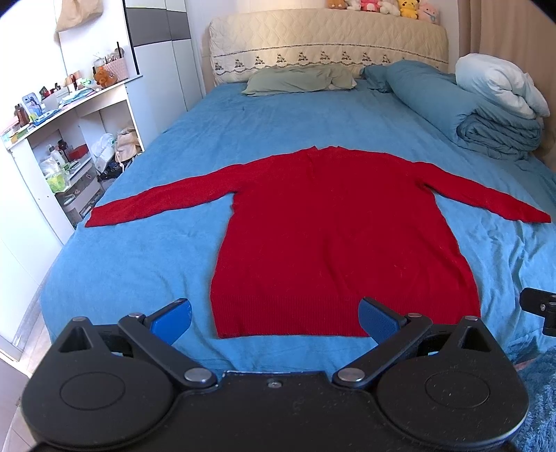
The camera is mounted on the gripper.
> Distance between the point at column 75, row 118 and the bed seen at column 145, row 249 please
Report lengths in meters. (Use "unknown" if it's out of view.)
Approximately 1.053 m
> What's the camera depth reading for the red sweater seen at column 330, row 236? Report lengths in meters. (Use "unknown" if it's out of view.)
Approximately 0.438 m
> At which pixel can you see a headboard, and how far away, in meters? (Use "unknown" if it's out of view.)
column 327, row 45, 1.390 m
